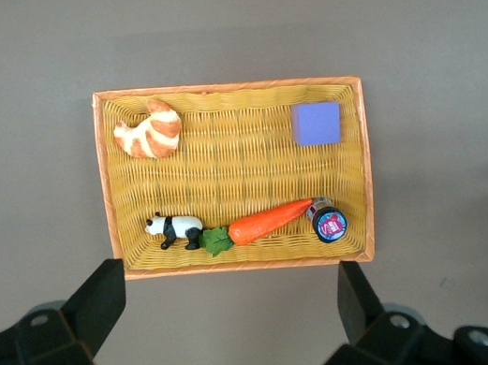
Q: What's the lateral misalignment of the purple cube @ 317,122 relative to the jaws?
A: Best guess: 10.3 centimeters right.
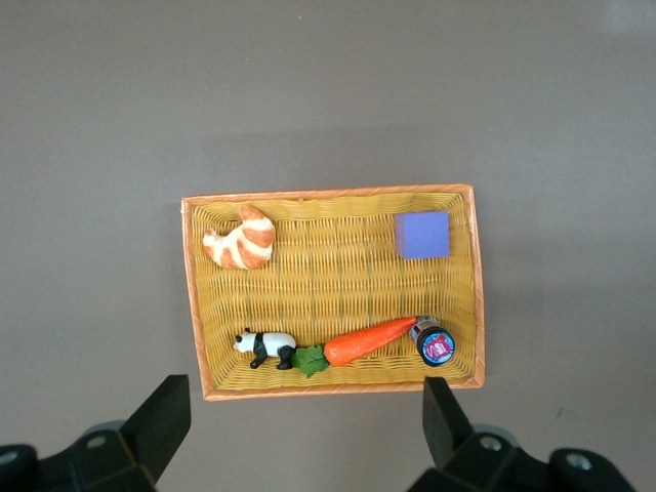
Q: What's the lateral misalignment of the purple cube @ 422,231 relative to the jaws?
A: Best guess: 13.3 centimeters right.
